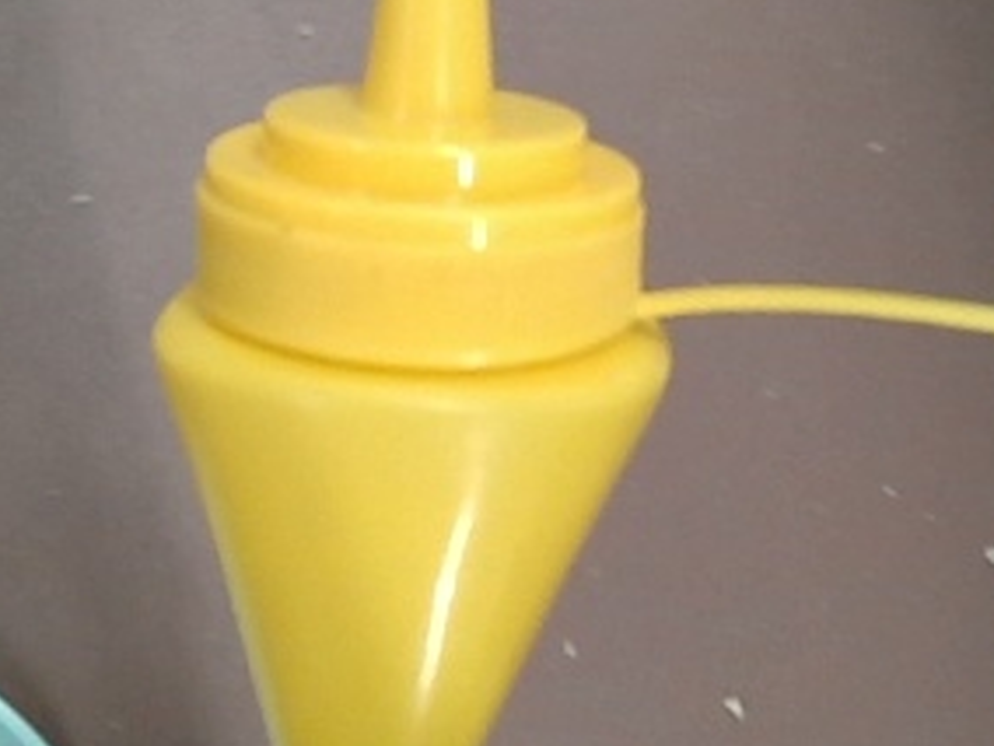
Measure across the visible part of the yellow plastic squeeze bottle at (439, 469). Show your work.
Actual size ≈ 3.7 cm
Edge pixels: (163, 367), (590, 525)
Apparent size = √((590 − 163)² + (525 − 367)²) = 455 px
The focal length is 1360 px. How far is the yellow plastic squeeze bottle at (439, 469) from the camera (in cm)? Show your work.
Distance = focal length × actual size ÷ apparent size = 1360 × 3.7 ÷ 455 = 11.1 cm
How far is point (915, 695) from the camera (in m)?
0.359
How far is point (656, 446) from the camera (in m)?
0.354
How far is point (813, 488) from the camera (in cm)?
36.3
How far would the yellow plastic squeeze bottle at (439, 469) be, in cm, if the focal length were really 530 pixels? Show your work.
Distance = focal length × actual size ÷ apparent size = 530 × 3.7 ÷ 455 = 4.3 cm
